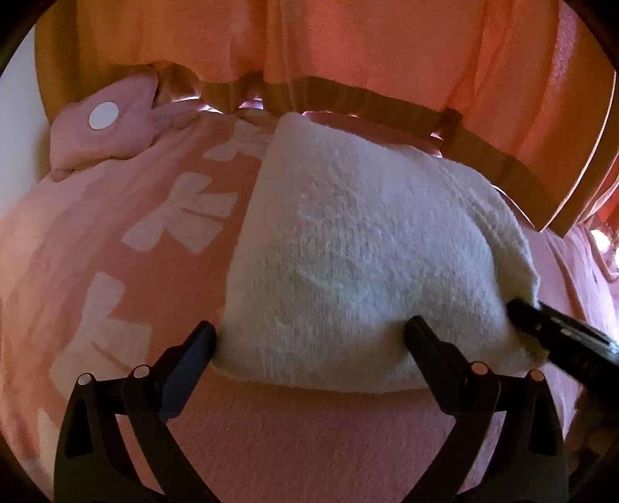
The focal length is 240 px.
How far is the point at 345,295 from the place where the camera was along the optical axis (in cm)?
10.2

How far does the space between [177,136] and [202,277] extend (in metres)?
0.258

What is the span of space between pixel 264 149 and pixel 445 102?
307 millimetres

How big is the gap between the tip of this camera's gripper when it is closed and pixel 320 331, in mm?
33

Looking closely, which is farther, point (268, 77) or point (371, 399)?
point (268, 77)

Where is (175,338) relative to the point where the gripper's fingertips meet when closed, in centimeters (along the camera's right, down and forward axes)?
(-8.8, 2.2, 0.2)

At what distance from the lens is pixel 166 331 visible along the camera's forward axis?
0.134 meters

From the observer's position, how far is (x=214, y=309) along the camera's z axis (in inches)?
5.95

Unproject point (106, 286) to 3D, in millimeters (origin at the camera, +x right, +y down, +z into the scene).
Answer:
(-168, 27, 142)

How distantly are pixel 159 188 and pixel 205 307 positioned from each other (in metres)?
0.160

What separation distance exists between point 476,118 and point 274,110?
0.332m

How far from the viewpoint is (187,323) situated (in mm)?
141

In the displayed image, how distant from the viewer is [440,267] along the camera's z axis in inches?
4.37

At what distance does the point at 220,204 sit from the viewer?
21.4 centimetres

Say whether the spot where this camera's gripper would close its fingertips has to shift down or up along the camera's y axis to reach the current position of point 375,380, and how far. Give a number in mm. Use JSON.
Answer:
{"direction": "down", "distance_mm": 26}

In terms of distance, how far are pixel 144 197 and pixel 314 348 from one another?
236 millimetres

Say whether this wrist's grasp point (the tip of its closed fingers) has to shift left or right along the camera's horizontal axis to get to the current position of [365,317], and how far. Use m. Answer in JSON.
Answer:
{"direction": "right", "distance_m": 0.025}

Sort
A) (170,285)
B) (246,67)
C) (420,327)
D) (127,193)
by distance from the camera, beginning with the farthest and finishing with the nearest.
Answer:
(246,67)
(127,193)
(170,285)
(420,327)

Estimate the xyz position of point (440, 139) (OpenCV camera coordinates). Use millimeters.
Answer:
(237, -204, 344)

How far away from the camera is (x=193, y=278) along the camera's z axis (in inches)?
6.42

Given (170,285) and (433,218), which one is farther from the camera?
(170,285)

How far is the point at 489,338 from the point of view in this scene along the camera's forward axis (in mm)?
105

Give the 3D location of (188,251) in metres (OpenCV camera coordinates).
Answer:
(-0.099, -0.002, 0.177)

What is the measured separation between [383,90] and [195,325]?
39.2 centimetres

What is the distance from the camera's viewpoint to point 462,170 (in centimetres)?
14.6

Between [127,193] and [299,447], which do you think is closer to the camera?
[299,447]

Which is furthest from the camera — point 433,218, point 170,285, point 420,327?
point 170,285
